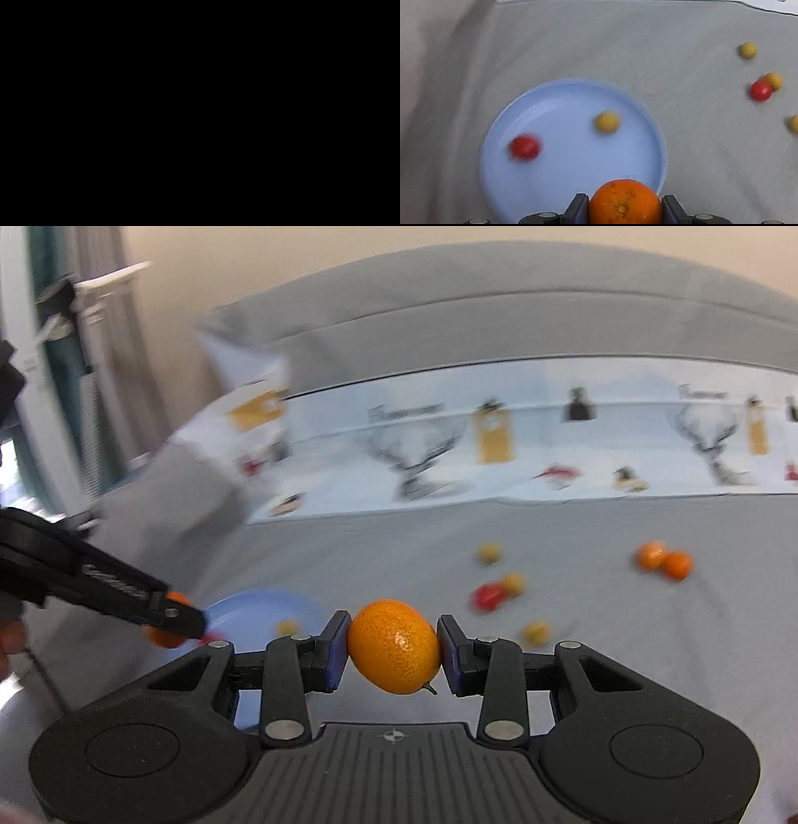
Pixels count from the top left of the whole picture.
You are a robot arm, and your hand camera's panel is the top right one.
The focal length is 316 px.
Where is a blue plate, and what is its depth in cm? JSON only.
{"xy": [636, 114], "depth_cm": 36.6}
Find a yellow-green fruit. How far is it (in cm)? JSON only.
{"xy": [606, 122], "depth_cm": 35.7}
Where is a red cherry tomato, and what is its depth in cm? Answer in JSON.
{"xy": [525, 147], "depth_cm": 32.4}
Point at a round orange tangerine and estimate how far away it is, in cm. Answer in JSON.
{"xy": [626, 217], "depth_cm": 12.7}
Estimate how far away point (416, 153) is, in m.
0.270
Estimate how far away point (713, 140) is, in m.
0.381
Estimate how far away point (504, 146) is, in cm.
33.4
